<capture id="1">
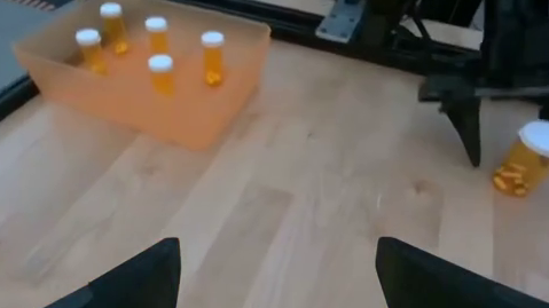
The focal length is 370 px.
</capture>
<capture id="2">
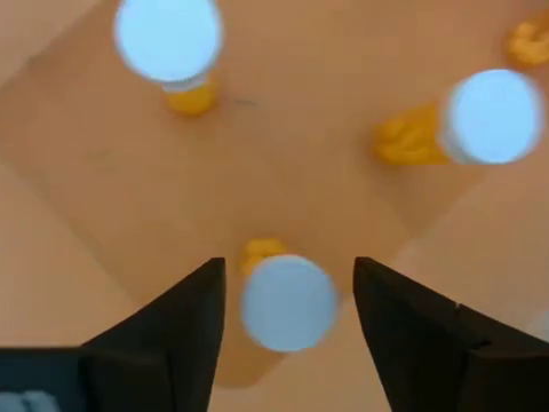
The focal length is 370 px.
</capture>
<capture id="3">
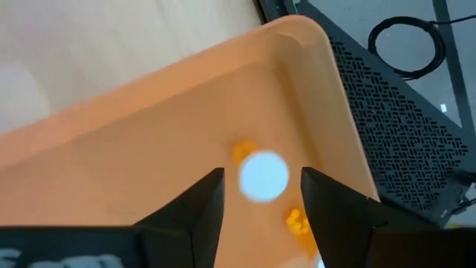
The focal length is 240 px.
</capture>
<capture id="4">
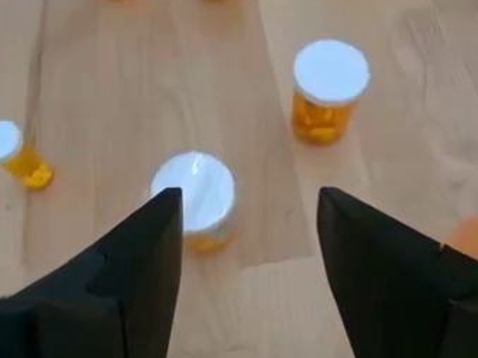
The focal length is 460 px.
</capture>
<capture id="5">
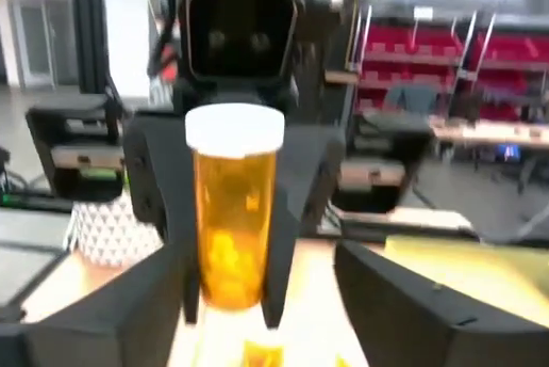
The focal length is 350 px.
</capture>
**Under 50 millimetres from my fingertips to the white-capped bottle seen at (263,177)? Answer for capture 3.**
yes

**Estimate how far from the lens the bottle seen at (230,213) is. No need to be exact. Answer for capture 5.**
That's 96 millimetres.

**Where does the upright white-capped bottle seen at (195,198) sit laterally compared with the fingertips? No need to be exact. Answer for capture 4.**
Roughly 16 millimetres to the left for the upright white-capped bottle seen at (195,198).

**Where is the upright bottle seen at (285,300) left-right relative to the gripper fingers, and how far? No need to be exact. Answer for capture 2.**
2 millimetres to the left, more or less.

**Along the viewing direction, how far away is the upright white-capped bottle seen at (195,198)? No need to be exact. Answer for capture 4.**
About 241 millimetres from the camera.

